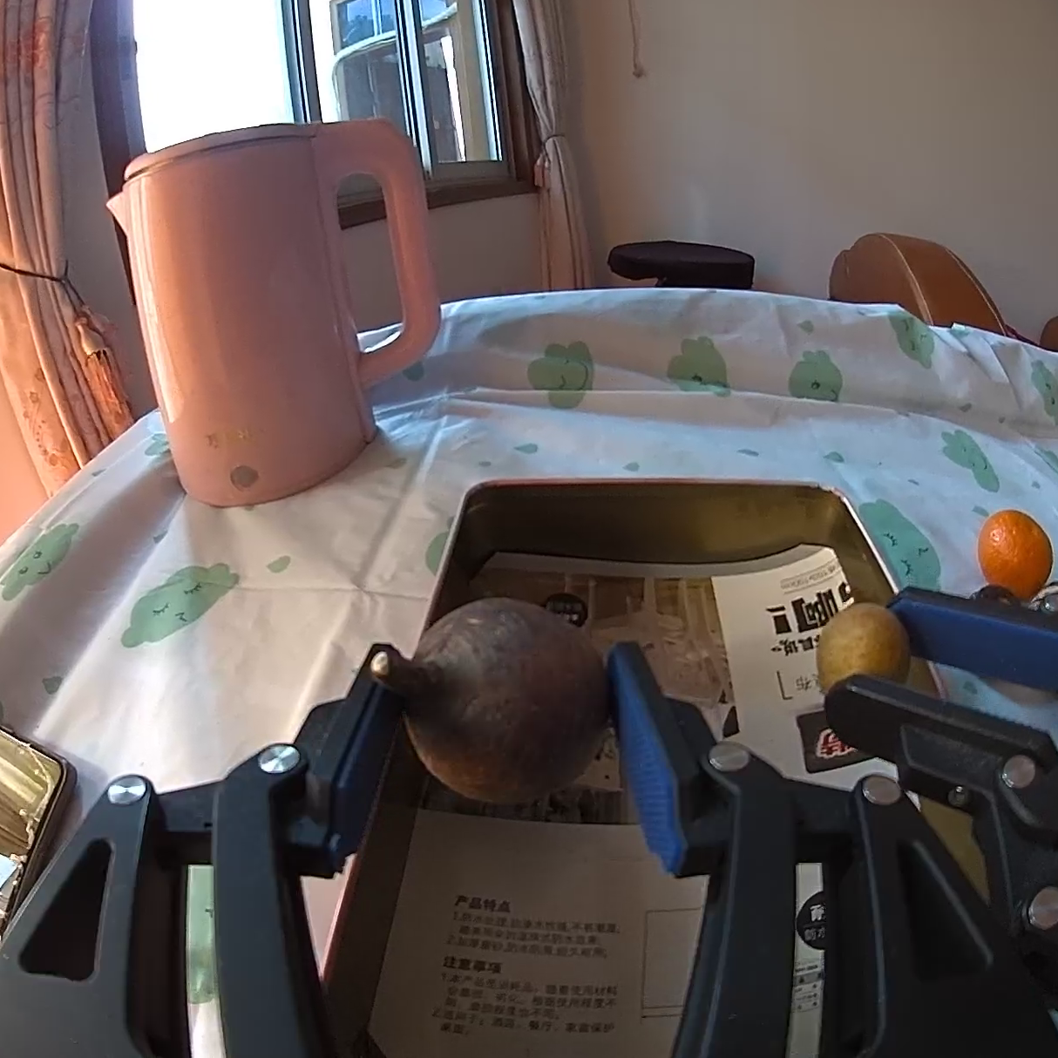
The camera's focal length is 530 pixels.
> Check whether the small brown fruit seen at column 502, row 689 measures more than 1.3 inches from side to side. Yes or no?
Yes.
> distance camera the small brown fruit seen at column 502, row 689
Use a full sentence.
The camera sees the small brown fruit seen at column 502, row 689 at a depth of 4 inches.
